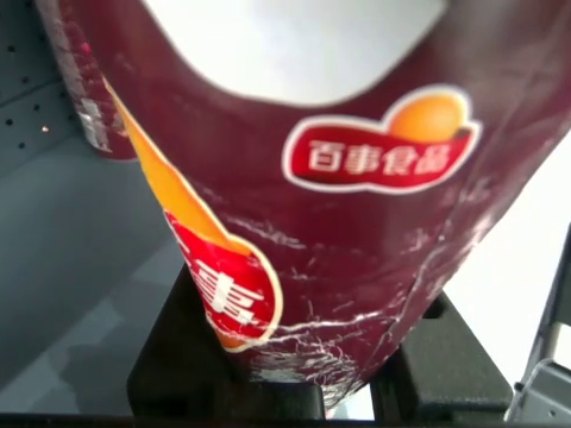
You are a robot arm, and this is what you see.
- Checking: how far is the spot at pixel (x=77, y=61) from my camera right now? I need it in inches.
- 10.6 inches
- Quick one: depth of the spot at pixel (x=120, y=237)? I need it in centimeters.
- 28.9 centimeters
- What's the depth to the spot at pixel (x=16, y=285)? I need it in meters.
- 0.250 meters
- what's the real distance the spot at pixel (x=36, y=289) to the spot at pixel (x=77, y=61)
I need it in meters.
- 0.161 meters
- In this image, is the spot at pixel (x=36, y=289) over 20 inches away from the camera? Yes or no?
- No
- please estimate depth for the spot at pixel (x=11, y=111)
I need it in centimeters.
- 29.3 centimeters
